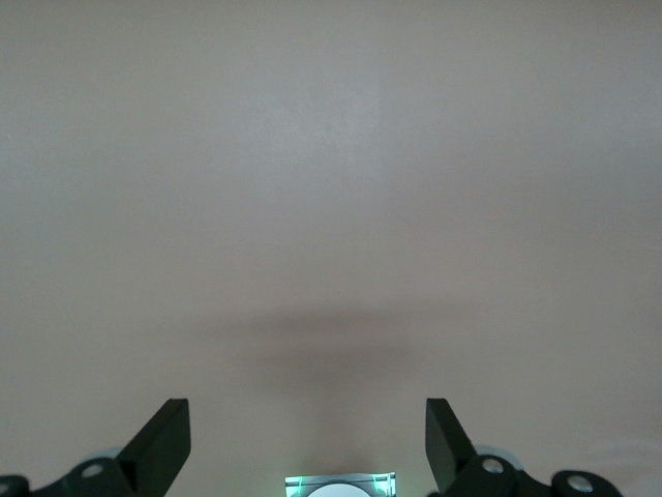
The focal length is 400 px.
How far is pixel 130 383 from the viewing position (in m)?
0.62

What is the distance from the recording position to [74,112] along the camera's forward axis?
0.55m

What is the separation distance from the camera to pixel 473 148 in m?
0.57

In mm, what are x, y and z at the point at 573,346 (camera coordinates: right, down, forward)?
(373, 145, 619)

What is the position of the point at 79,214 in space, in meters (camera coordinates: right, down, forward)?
(-0.370, -0.055, 0.577)

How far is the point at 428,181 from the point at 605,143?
25.7cm

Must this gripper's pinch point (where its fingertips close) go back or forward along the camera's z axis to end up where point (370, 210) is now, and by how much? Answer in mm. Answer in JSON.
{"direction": "forward", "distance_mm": 419}

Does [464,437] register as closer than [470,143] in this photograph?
Yes

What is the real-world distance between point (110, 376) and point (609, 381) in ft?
2.57

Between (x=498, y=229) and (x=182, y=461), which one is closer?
(x=182, y=461)

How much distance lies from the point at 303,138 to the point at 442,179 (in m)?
0.21

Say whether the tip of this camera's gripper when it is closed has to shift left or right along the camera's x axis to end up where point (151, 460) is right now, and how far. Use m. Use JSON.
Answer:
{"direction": "left", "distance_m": 0.044}

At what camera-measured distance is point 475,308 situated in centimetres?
61.0

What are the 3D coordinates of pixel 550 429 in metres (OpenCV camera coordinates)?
(0.347, 0.282, 0.637)

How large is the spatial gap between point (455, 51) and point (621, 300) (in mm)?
447

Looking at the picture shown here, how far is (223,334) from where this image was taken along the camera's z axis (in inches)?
24.18

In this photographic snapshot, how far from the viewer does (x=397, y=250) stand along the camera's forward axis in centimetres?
59.4

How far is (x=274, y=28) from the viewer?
0.54 metres

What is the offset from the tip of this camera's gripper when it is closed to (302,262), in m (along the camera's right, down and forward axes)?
(-0.037, -0.048, 0.432)

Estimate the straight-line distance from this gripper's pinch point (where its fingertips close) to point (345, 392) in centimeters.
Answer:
49.5

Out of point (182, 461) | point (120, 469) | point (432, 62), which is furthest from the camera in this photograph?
point (432, 62)

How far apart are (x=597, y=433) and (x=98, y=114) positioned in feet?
2.94

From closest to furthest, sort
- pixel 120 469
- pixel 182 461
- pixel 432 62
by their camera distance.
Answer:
1. pixel 120 469
2. pixel 182 461
3. pixel 432 62

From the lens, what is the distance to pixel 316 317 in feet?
2.01

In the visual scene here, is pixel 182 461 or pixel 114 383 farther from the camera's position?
pixel 114 383

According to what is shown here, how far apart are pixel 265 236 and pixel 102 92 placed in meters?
0.30

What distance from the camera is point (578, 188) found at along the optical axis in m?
0.58
